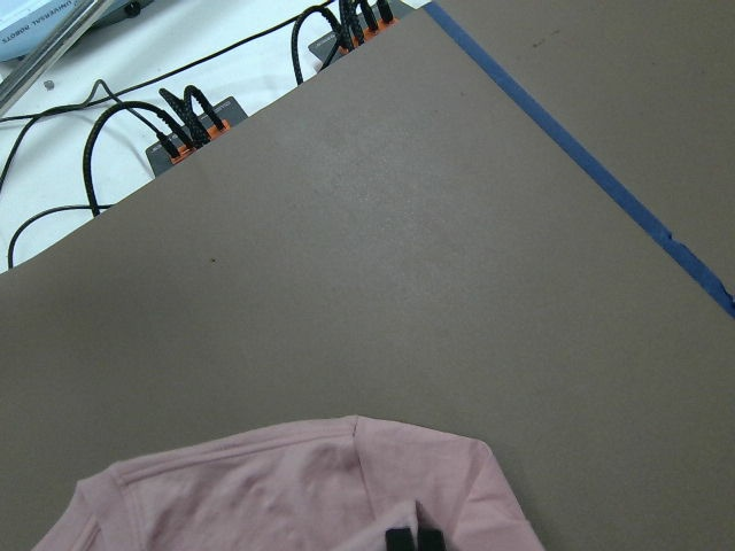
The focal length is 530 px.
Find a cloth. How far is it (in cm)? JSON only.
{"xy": [325, 484], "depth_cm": 26.5}
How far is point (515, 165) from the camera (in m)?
0.318
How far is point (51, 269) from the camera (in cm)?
34.1
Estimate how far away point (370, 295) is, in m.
0.302
